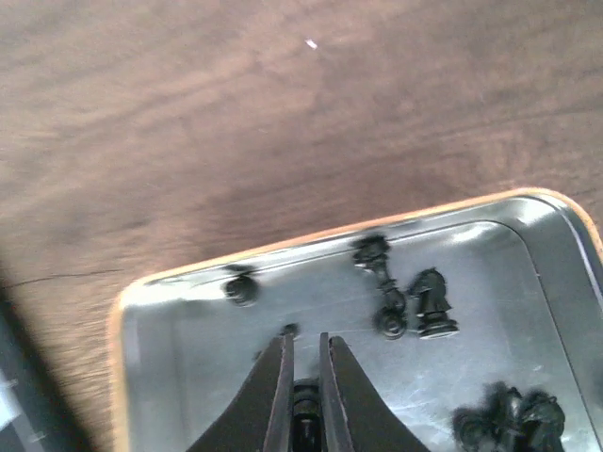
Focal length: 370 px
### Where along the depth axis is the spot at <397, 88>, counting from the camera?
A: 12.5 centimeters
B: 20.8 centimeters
B

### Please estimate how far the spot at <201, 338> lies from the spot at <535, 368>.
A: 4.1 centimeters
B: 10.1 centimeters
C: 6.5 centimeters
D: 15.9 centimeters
D

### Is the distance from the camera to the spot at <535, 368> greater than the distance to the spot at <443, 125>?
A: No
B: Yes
A

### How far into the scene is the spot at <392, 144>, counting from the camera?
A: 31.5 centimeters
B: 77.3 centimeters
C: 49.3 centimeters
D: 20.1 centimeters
D

